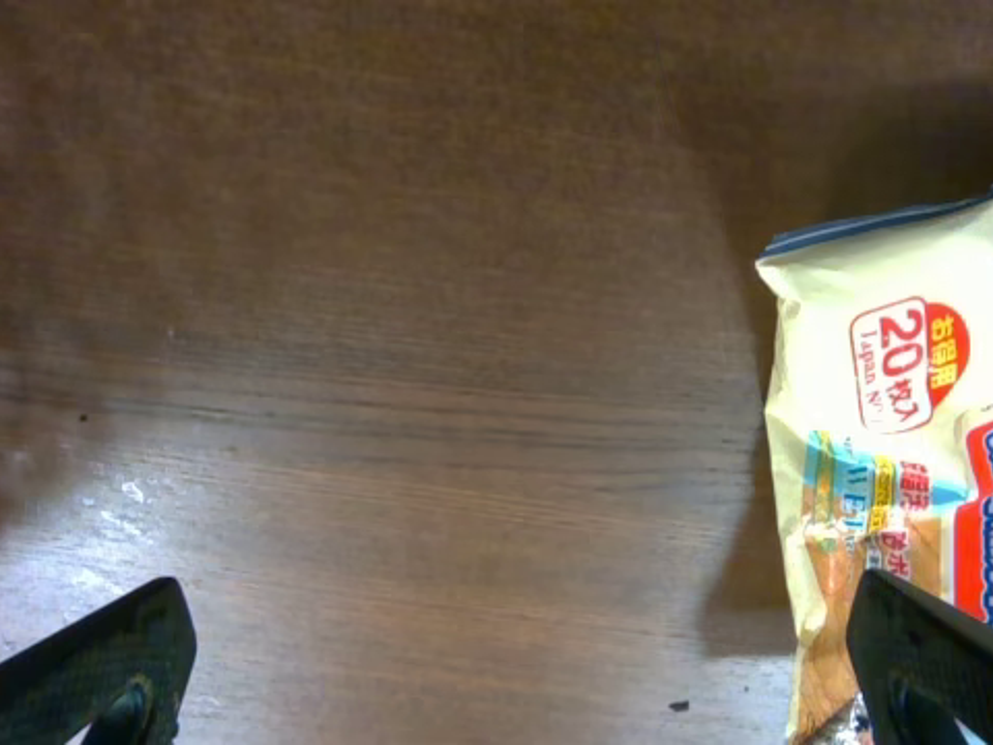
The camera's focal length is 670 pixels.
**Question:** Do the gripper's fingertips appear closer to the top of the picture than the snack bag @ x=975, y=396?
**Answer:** no

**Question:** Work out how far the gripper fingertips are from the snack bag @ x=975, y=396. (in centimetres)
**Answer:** 16 cm

